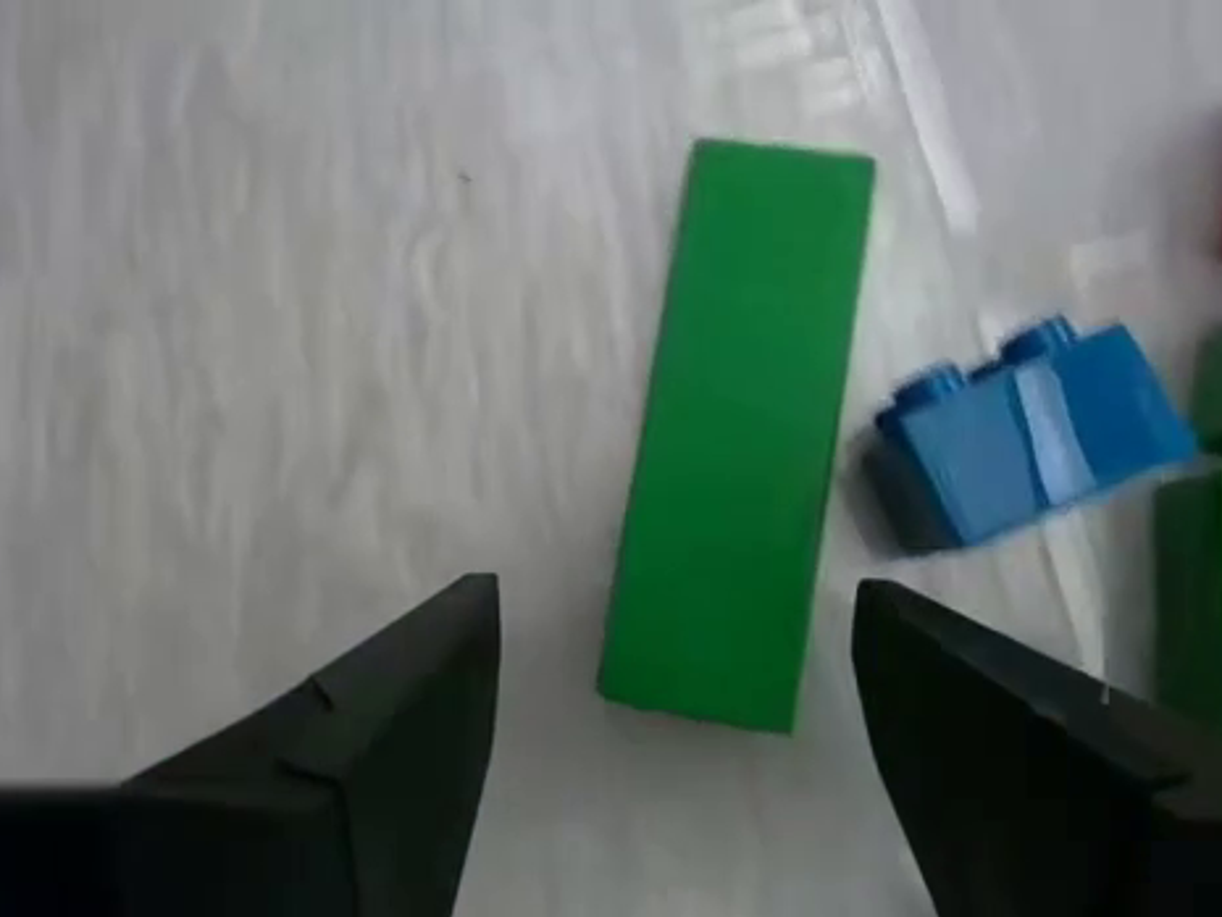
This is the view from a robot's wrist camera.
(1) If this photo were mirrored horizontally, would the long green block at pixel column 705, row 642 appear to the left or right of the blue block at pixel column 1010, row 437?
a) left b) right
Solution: b)
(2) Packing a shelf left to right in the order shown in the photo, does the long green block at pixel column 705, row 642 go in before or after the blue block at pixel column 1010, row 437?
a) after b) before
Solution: b)
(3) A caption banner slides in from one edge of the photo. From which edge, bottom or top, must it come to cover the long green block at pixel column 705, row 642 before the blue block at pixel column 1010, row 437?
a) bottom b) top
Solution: a)
